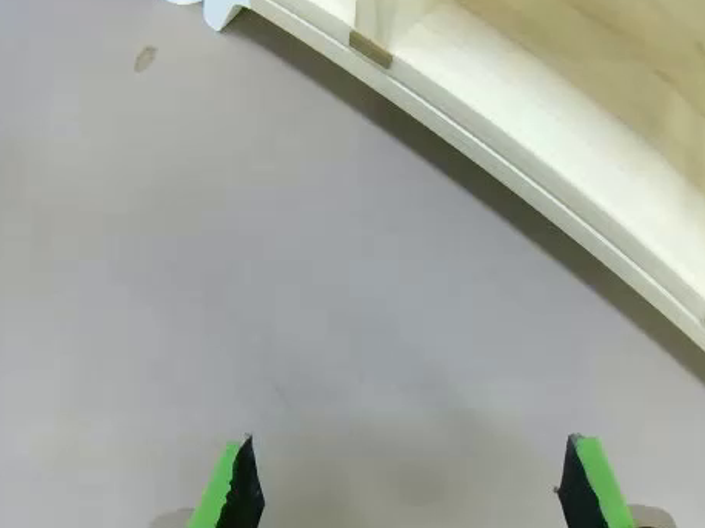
### Checking: how far is point (x=90, y=36) from point (x=302, y=302)? Give it in cm.
20 cm

### Checking: how far is point (x=76, y=433) from point (x=247, y=11)? Give it in cm.
24 cm

### Checking: how far is point (x=82, y=170) from point (x=126, y=99)? Give it in cm.
4 cm

